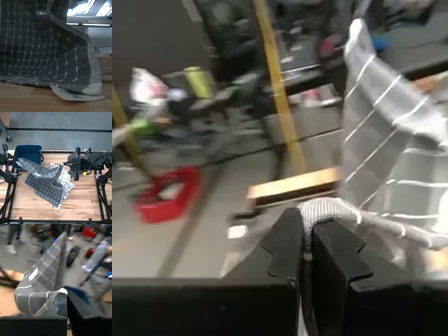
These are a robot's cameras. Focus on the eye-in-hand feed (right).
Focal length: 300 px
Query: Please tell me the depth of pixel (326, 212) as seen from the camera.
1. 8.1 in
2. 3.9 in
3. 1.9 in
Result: 2
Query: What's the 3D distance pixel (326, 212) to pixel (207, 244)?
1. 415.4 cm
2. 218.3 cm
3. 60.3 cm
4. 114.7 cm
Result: 2
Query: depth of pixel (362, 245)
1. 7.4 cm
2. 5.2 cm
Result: 1
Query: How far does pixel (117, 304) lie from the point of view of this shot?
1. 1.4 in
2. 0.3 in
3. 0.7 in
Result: 1
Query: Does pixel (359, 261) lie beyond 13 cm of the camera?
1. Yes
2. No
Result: 2
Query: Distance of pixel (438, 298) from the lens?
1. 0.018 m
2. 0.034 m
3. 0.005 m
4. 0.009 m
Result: 2
